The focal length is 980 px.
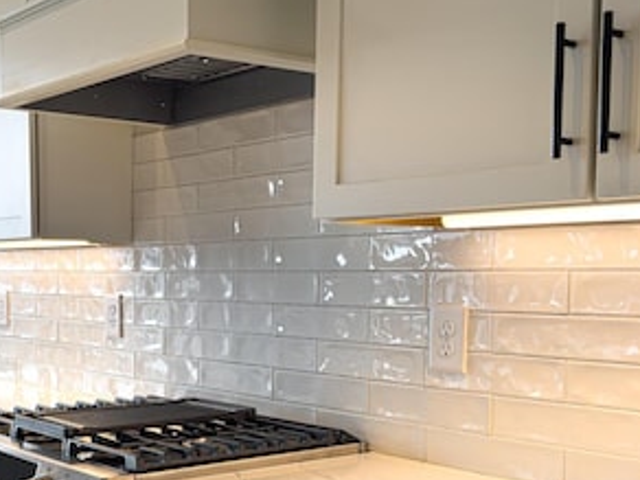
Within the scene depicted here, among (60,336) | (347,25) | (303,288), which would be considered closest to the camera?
(347,25)

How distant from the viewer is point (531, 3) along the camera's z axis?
140cm

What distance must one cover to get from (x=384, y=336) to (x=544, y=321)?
36 cm

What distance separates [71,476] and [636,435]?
945 millimetres

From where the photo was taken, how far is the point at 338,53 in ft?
5.46

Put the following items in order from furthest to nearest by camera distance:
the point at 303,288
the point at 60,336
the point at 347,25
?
1. the point at 60,336
2. the point at 303,288
3. the point at 347,25

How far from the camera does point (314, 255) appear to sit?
2143mm

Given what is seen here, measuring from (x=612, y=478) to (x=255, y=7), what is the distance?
3.28ft

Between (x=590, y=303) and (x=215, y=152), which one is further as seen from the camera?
(x=215, y=152)

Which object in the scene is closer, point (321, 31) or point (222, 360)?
point (321, 31)

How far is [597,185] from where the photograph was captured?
51.8 inches

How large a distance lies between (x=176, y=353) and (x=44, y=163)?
0.59 meters

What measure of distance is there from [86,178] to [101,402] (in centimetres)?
59

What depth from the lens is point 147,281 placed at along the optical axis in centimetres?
261

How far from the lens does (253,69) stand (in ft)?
7.46

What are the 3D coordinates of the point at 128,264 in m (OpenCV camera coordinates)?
(-0.53, 0.06, 2.68)

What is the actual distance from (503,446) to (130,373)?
1.19m

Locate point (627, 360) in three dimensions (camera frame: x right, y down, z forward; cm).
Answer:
(49, 20, 164)

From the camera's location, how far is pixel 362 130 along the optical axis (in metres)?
1.61

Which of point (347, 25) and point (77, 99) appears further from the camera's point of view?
point (77, 99)

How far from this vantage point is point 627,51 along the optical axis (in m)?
1.29

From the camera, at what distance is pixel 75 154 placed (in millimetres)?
2545

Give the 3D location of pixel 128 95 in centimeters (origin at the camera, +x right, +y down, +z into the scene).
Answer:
(-47, -35, 241)
